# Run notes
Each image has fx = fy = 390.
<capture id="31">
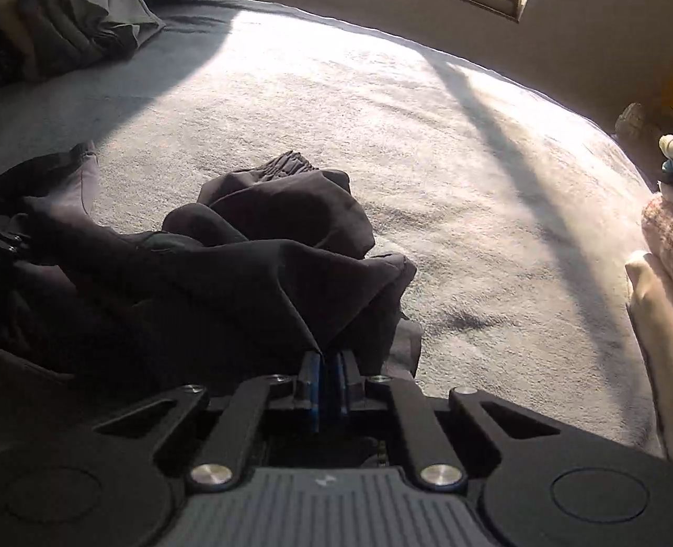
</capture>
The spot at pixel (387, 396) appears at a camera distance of 8.9 cm.
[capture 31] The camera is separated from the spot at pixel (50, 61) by 44.9 cm.
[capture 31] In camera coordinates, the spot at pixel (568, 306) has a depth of 35.5 cm.
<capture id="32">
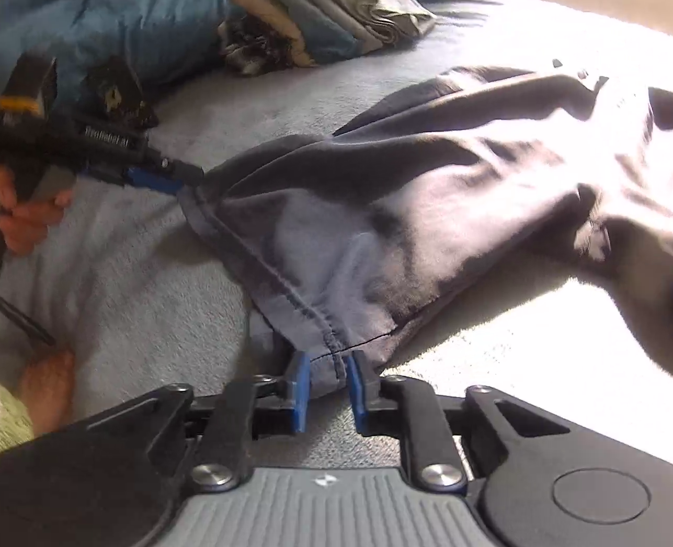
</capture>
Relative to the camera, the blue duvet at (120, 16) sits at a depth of 53.2 cm.
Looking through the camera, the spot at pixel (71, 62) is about 49.3 cm away.
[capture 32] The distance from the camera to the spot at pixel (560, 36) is 56.3 cm.
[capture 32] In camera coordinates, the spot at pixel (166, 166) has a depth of 29.7 cm.
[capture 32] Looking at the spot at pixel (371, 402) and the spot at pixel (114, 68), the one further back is the spot at pixel (114, 68).
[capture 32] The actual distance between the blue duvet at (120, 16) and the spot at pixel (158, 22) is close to 8.2 cm.
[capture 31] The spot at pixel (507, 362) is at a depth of 29.7 cm.
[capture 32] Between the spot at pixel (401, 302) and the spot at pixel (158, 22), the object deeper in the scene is the spot at pixel (158, 22).
